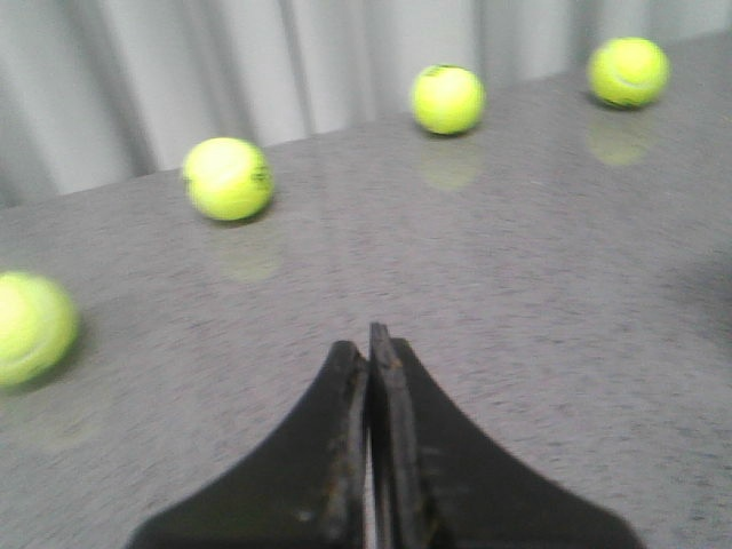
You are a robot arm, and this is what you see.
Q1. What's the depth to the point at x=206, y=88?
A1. 54.9 cm

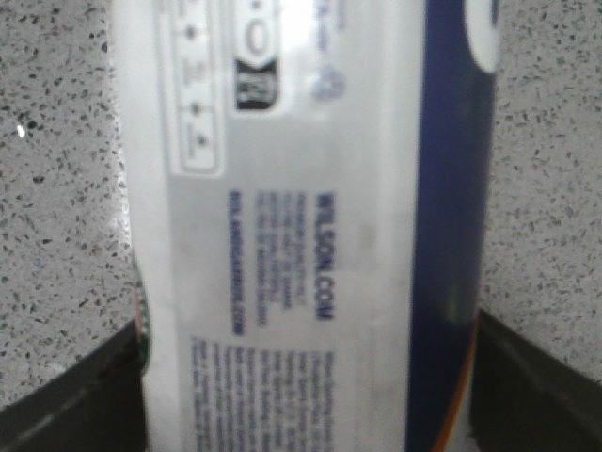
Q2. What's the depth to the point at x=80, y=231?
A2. 15.3 cm

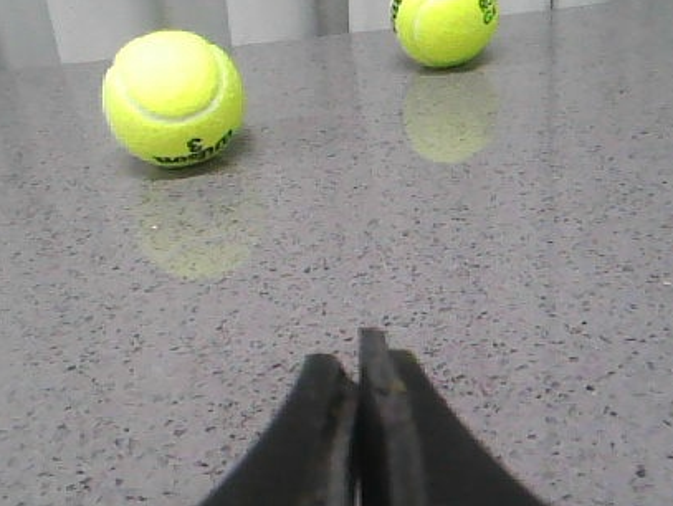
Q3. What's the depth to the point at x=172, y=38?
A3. 40.0 cm

